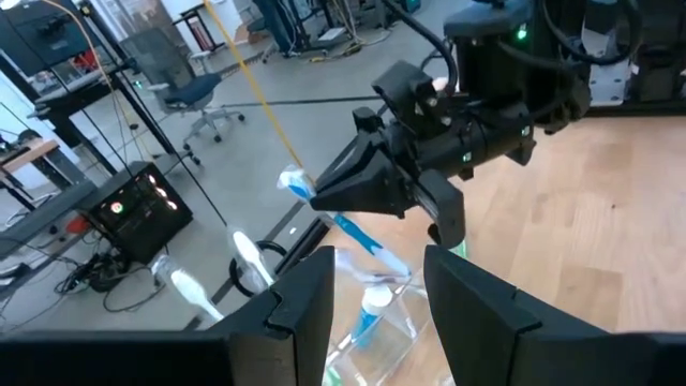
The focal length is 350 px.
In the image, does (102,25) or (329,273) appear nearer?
(329,273)

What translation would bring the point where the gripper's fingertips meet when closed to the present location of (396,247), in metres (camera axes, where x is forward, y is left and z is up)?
(0.338, -0.054, -0.046)

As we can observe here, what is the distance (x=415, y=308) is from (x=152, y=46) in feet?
11.15

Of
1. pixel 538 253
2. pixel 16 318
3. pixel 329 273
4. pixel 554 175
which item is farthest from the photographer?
pixel 16 318

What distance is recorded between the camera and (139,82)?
116.87 inches

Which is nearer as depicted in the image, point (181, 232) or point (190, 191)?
point (181, 232)

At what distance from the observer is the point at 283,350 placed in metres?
0.05

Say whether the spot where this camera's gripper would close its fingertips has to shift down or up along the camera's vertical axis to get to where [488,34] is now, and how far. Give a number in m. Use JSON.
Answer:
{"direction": "up", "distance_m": 0.136}

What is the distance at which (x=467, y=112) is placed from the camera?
286 millimetres

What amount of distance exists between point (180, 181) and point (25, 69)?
1.18 m

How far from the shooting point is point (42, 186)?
7.706 ft

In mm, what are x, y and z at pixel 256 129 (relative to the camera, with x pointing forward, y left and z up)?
(3207, 824, 621)

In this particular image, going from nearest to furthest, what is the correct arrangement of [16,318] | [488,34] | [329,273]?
1. [329,273]
2. [488,34]
3. [16,318]

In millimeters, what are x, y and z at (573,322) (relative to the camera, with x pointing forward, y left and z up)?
(61, -41, -22)

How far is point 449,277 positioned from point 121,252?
255.4cm

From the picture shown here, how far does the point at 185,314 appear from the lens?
66.66 inches

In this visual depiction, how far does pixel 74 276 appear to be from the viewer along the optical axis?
85.96 inches

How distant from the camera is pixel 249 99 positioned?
151.68 inches

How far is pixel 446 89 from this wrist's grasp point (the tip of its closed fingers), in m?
0.21

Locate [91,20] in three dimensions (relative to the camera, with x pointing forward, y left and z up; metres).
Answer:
(2.313, 1.713, 1.183)

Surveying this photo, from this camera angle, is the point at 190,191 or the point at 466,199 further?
the point at 190,191

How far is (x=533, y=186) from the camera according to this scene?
0.45 metres

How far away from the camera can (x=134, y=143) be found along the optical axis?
296.4cm

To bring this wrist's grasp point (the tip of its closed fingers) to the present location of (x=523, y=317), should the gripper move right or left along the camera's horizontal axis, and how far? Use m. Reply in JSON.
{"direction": "right", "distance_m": 0.022}

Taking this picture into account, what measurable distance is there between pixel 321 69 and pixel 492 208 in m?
3.80

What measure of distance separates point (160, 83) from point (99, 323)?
2092 millimetres

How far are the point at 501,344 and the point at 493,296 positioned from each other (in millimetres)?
10
